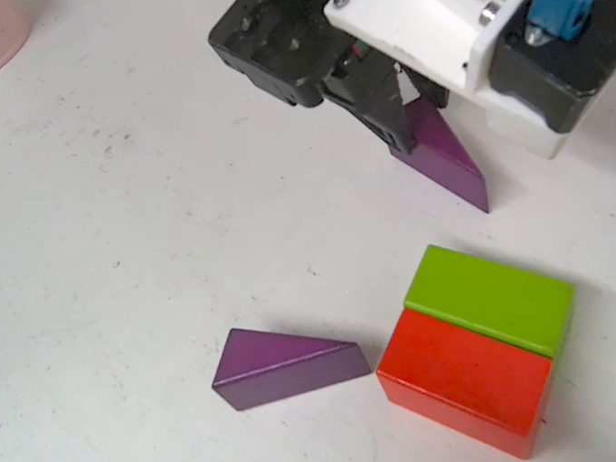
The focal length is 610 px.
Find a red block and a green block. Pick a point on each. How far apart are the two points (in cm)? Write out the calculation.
Red block: pixel (459, 377), depth ≈ 22.8 cm
Green block: pixel (514, 305), depth ≈ 23.7 cm
Offset in the image plane ≈ 3.4 cm
Depth offset = 23.7 − 22.8 = 0.9 cm
Straight-line distance = √(offset in the image plane² + depth offset²) = √(3.4² + 0.9²) = 3.5 cm
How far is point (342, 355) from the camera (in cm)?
25.6
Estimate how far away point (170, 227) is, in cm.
35.1
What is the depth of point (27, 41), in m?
0.510
